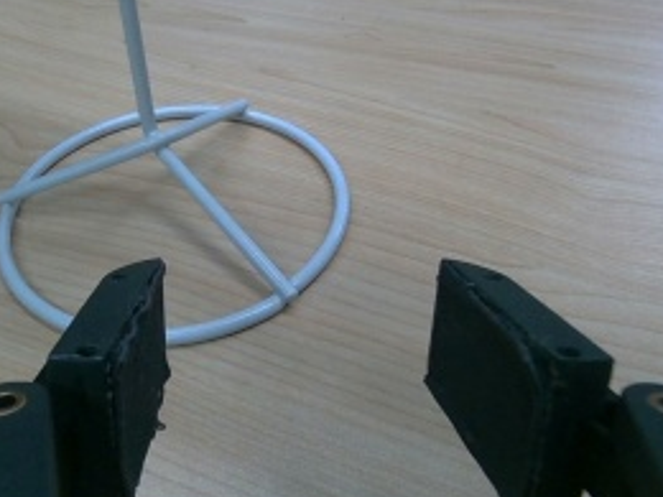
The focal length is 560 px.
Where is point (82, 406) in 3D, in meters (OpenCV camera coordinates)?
(-0.032, 0.020, 0.066)

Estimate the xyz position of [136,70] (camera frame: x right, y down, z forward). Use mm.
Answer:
(-66, -60, 180)

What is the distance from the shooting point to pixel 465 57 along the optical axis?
308mm

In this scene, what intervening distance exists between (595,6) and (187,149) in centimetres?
26.9

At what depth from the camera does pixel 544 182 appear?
23.2cm

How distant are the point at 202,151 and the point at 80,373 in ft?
0.606

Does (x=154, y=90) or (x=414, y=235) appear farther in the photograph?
(x=154, y=90)

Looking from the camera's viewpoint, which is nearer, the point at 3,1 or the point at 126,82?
the point at 126,82

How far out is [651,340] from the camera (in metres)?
0.179

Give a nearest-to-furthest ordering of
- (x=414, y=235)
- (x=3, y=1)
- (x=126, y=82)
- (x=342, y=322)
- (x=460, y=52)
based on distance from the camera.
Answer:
1. (x=342, y=322)
2. (x=414, y=235)
3. (x=126, y=82)
4. (x=460, y=52)
5. (x=3, y=1)

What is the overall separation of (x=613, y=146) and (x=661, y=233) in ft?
0.176

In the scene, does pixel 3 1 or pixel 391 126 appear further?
pixel 3 1

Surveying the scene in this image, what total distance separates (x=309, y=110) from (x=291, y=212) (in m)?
0.074

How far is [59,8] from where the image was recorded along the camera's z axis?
0.347m

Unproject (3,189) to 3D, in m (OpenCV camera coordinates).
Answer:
(-0.137, -0.025, 0.214)

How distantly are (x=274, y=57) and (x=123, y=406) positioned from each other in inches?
10.39

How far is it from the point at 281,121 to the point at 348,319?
11.1 centimetres

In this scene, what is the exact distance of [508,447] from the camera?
82 mm

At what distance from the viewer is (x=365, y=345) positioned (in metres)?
0.171

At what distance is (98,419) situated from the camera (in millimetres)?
67

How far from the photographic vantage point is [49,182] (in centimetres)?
20.6

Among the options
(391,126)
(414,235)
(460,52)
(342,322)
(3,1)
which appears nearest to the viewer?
(342,322)

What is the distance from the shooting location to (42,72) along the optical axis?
286mm
